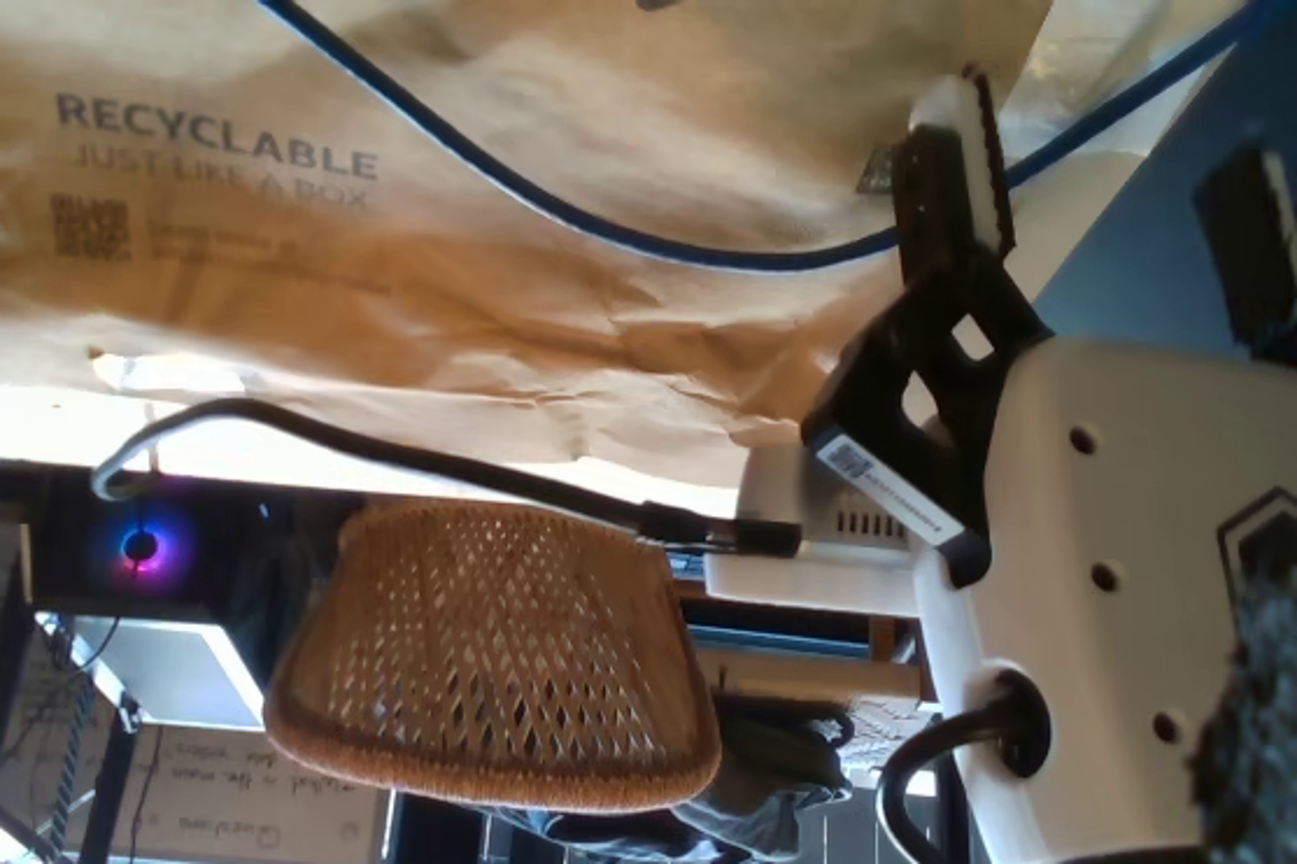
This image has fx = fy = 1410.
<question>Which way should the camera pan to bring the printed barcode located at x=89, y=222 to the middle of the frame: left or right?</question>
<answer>Left.</answer>
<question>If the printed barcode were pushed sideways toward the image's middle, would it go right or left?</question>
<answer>Right.</answer>
